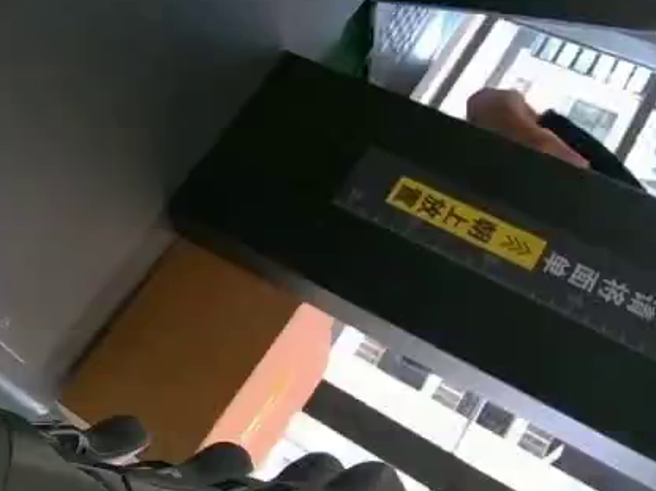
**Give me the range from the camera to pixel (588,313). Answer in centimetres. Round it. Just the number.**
39

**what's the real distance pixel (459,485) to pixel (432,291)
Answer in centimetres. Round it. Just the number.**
213

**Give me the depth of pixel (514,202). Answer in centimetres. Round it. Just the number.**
42

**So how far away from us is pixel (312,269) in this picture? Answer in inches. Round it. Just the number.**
16

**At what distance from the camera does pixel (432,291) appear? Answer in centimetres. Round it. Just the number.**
40

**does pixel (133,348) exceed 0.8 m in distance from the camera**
no

